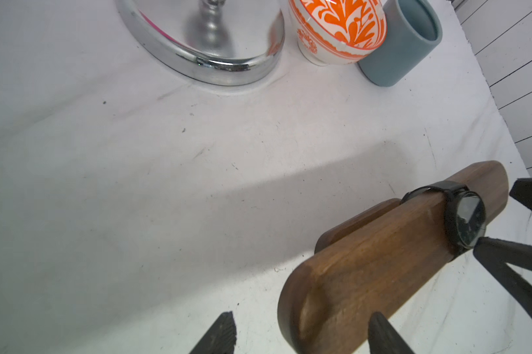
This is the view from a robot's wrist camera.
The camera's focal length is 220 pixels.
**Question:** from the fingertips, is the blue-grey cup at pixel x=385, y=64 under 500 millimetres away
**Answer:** Yes

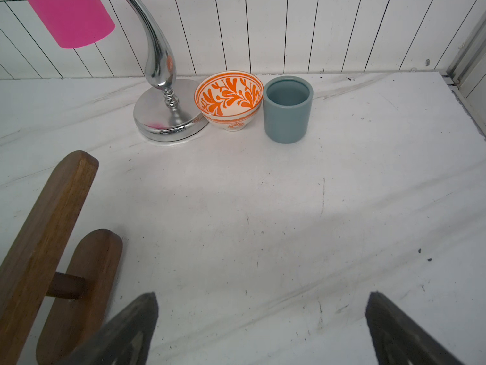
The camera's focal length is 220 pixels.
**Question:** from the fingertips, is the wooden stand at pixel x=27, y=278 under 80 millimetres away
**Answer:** No

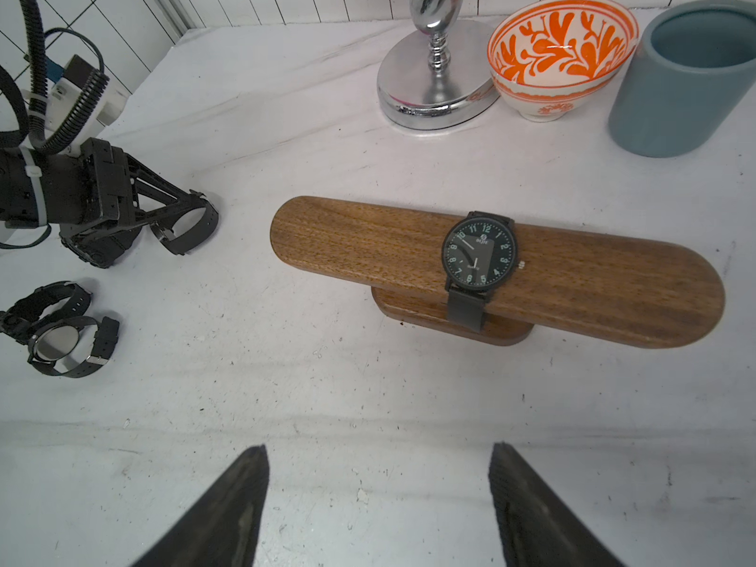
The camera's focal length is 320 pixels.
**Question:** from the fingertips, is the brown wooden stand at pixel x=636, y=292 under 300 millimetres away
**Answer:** Yes

